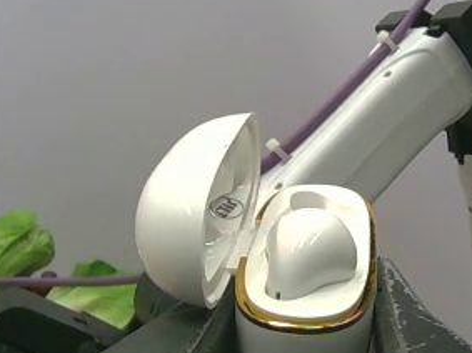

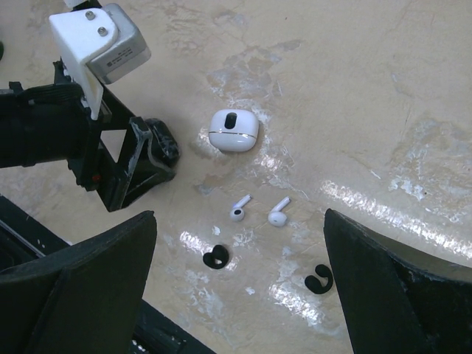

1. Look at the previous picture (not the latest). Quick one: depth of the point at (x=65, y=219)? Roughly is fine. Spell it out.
ninety-nine centimetres
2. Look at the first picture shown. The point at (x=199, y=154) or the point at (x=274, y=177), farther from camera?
the point at (x=274, y=177)
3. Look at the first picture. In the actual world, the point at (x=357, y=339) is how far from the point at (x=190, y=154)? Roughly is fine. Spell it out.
four centimetres
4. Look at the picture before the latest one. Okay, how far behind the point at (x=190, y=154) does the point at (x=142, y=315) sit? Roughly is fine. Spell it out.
twenty-six centimetres
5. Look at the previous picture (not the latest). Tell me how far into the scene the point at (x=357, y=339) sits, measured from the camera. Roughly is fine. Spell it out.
ten centimetres
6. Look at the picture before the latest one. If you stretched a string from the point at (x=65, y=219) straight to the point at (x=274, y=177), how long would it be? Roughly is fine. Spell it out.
sixty-nine centimetres
